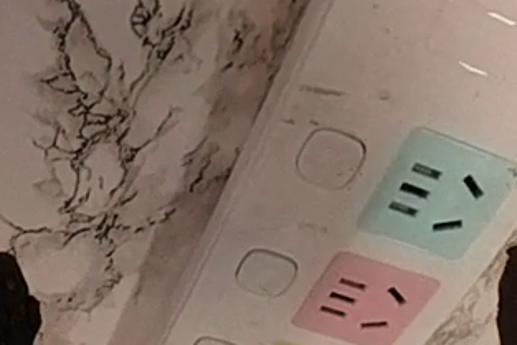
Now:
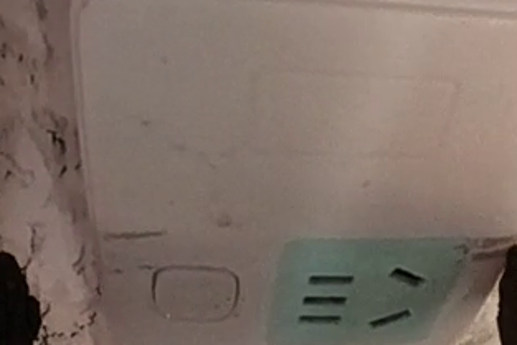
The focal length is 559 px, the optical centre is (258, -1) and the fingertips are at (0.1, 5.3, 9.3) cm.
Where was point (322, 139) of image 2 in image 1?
[465, 52]
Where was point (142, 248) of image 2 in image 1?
[320, 104]
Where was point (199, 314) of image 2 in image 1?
[323, 179]
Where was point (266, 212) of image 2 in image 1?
[413, 96]
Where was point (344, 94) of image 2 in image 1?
[486, 26]
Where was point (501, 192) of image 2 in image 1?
out of view
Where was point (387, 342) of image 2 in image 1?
[435, 252]
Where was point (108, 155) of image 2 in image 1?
[339, 22]
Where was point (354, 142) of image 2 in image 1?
[480, 61]
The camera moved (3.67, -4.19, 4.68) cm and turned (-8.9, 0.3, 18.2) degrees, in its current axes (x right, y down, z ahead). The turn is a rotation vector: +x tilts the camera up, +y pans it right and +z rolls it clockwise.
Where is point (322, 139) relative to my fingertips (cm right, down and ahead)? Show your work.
In image 1: (465, 52)
Lens distortion: large, but it has little effect on this depth
With the camera's turn undone = (465, 52) rotated by (8.9, -0.3, -18.2) degrees = (456, -101)
Disparity in y = -101 - 139 = -240 px
Pixels from centre = -101 - (-1) = -100 px
Depth = (focal length * move down - pixels from centre * move ahead) / disparity = (559 * (-4.19) - (-100) * 4.68) / (-240) = (-2342.21 - (-468)) / (-240) = -1874.21 / (-240) = 7.8 cm
Right of the camera = (x - centre x) * depth / focal length = (322 - 258) * 7.8 / 559 = 0.9 cm
Down from the camera = (y - centre y) * depth / focal length = (139 - (-1)) * 7.8 / 559 = 2.0 cm
Offset = (right, down, depth) - fingertips = (0.9, 2.0, 7.8) - (0.1, 5.3, 9.3) = (0.8, -3.3, -1.5) cm
Between the fingers? no
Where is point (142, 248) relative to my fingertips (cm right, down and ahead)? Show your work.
In image 1: (320, 104)
Lens distortion: too large to triangulate
Estimated depth: about 8.4 cm
Right of the camera: about -1.9 cm
Down from the camera: about 4.1 cm
Offset = (right, down, depth) - fingertips = (-1.9, 4.1, 8.4) - (0.1, 5.3, 9.3) = (-2.0, -1.2, -0.9) cm
Between the fingers? maybe
